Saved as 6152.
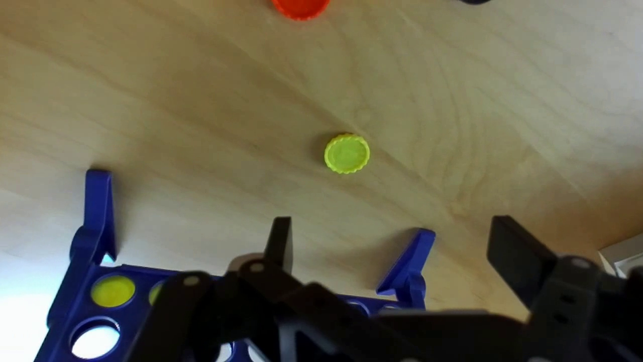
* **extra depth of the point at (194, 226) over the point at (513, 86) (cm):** 7
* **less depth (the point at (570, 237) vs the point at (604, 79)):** point at (604, 79)
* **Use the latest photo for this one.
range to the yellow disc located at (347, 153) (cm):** 26
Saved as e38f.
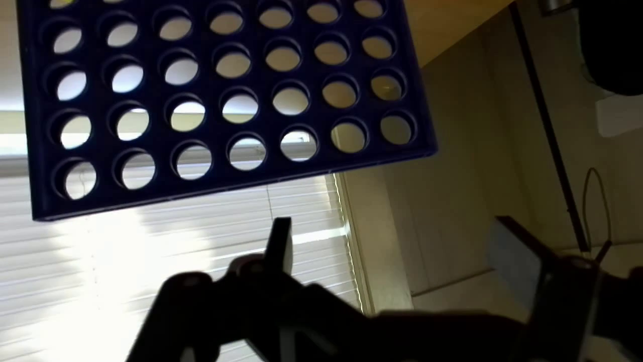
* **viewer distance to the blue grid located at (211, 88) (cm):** 25
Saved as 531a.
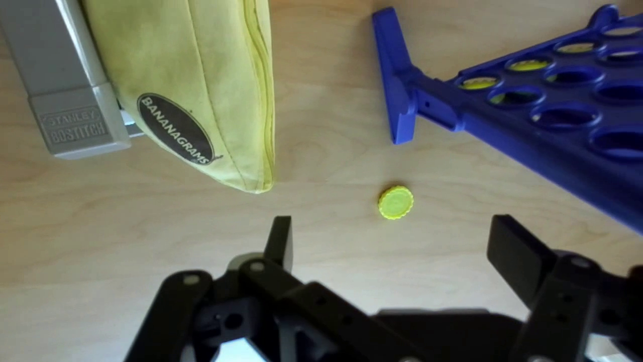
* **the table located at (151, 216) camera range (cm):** 27
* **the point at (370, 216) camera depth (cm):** 33
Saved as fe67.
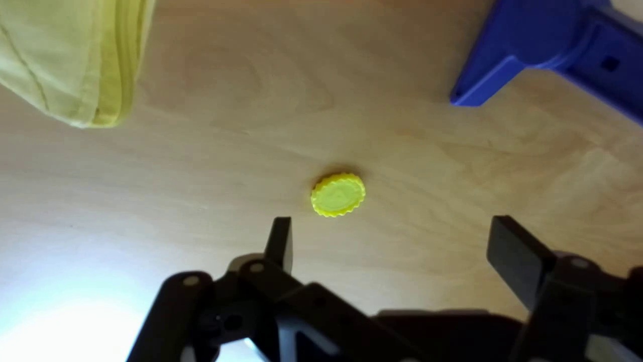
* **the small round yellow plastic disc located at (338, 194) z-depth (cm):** 21
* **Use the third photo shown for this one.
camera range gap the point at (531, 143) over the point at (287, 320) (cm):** 7
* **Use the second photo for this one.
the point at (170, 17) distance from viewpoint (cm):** 26
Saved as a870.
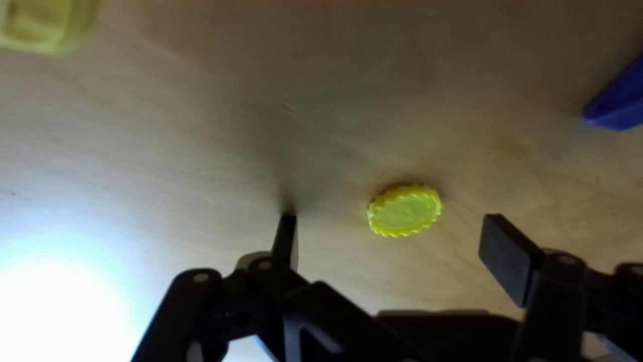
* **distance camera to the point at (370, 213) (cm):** 15
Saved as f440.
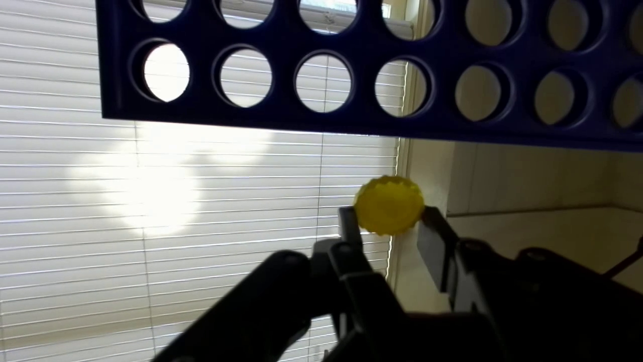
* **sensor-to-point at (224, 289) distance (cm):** 70
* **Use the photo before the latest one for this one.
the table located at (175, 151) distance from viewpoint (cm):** 12
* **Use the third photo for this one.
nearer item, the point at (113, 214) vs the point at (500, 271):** point at (500, 271)
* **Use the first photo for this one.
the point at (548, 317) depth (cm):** 8
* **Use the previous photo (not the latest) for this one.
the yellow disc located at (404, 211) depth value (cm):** 15
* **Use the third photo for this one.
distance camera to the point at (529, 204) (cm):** 38
